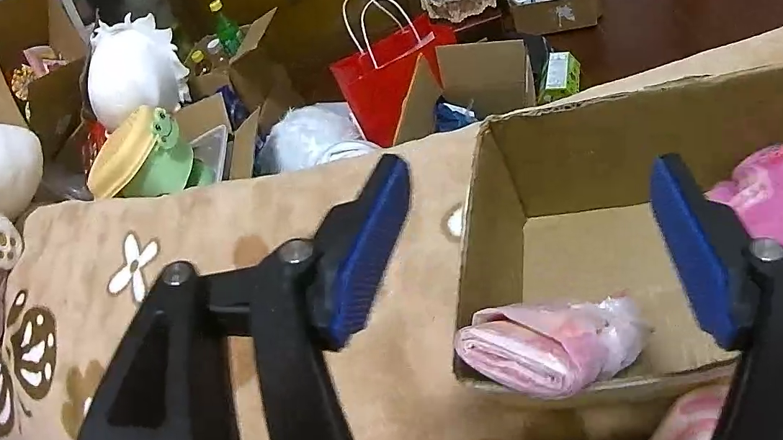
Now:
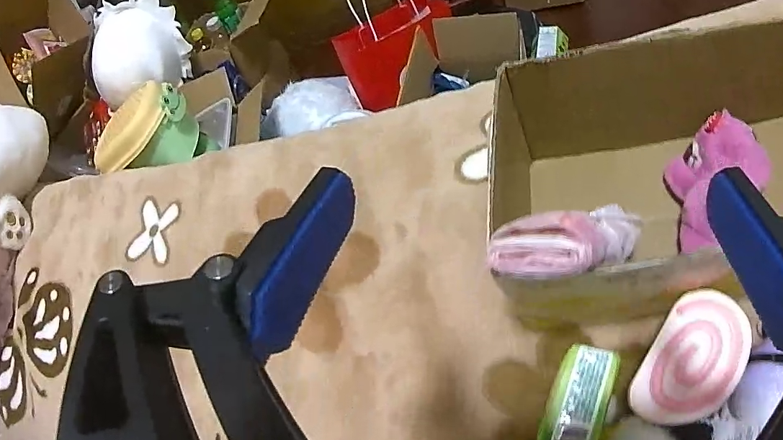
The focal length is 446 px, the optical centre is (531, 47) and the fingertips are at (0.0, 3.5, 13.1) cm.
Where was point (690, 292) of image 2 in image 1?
[696, 389]
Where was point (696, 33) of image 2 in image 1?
[715, 80]
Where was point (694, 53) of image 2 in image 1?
[713, 101]
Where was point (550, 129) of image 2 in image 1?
[547, 183]
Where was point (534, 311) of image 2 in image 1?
[513, 403]
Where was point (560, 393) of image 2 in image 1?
out of view
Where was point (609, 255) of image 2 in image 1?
[604, 373]
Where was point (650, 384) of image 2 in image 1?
out of view
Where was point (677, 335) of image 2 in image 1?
[679, 437]
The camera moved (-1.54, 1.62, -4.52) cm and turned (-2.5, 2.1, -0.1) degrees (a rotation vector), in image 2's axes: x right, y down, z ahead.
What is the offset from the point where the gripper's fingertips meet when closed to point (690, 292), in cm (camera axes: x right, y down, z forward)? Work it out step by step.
Same point in image 1: (696, 389)
Lens distortion: too large to triangulate
Estimated depth ≈ 20.7 cm
Right of the camera ≈ 8.7 cm
Down from the camera ≈ 13.5 cm
Offset = (right, down, depth) − fingertips = (8.7, 13.5, 20.7) − (0.0, 3.5, 13.1) = (8.7, 10.0, 7.6) cm
Between the fingers? no
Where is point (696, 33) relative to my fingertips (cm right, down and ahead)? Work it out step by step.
Same point in image 1: (715, 80)
Lens distortion: too large to triangulate
Estimated depth ≈ 27.4 cm
Right of the camera ≈ 10.6 cm
Down from the camera ≈ -0.9 cm
Offset = (right, down, depth) − fingertips = (10.6, -0.9, 27.4) − (0.0, 3.5, 13.1) = (10.6, -4.4, 14.3) cm
Between the fingers? no
